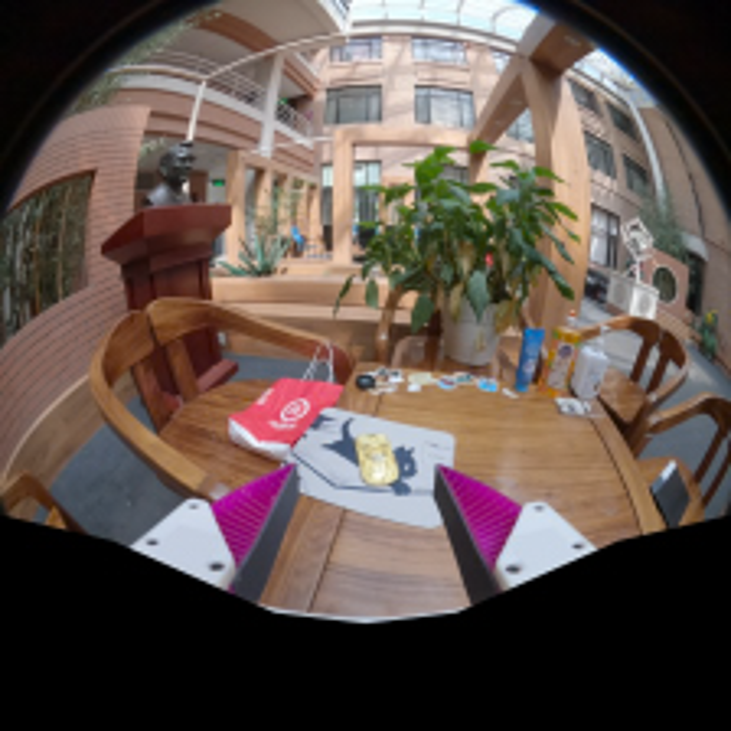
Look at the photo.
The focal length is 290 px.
**Give the 3D distance separating the point at (236, 324) and the point at (579, 203).**
About 194.2 cm.

**distance from camera to the point at (265, 213)?**
It's about 515.1 cm away.

**Which one is closer to the lens, the point at (236, 324) or the point at (138, 425), in this image?**
The point at (138, 425) is in front.

